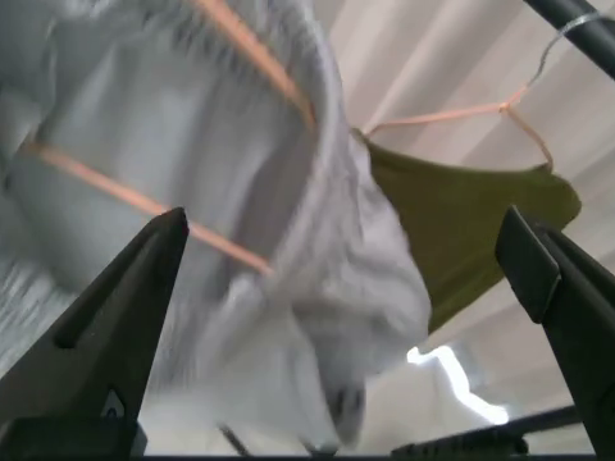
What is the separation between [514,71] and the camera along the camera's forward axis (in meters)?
0.936

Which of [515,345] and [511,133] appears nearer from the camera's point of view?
[511,133]

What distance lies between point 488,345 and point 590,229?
57.6 centimetres

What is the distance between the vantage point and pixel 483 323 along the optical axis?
133.8 cm

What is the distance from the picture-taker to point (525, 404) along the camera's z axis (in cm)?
137.4

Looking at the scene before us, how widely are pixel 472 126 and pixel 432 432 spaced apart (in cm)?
94.7

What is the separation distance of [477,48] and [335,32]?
1.402ft

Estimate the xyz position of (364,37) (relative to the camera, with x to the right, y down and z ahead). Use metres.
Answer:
(0.159, -0.543, 1.160)

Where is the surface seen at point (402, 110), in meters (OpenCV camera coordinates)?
(0.271, -0.343, 1.183)

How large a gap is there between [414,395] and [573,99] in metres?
0.990

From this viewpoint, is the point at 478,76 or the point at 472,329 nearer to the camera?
the point at 478,76

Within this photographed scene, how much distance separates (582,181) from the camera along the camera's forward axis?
93.6 cm

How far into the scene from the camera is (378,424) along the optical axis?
126.4cm

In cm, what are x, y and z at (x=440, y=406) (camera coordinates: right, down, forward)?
(44.5, 59.2, 138.8)

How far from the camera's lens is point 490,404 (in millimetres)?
1470

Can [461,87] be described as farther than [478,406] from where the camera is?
No

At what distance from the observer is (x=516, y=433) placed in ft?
1.731

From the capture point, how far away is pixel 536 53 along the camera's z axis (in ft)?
2.918

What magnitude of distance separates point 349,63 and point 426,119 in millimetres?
291

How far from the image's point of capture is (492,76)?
0.974 meters

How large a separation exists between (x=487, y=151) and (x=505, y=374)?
31.47 inches
